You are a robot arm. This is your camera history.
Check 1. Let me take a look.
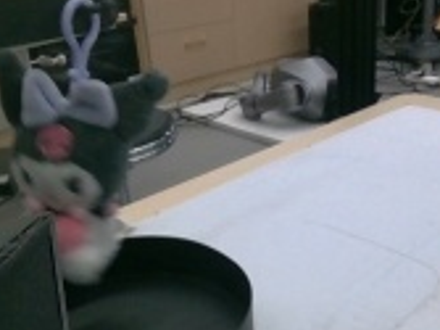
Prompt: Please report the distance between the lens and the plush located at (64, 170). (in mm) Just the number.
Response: 321

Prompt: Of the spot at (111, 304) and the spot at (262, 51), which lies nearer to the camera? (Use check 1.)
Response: spot at (111, 304)

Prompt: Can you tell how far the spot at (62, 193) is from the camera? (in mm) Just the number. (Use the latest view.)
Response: 326

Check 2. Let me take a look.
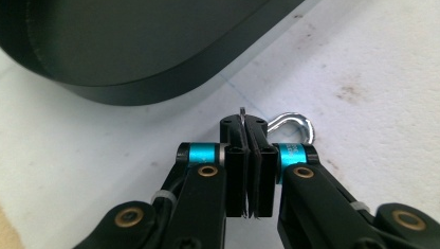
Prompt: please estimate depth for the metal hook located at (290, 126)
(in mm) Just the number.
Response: 125

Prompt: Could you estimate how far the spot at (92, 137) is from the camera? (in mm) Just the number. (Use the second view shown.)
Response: 130

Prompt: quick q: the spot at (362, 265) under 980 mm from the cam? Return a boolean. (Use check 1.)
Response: true

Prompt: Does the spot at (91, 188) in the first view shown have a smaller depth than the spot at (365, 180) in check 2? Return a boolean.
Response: false

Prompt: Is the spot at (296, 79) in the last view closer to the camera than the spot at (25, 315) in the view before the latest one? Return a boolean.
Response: false

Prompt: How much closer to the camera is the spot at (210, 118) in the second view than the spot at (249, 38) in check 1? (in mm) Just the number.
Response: 3243

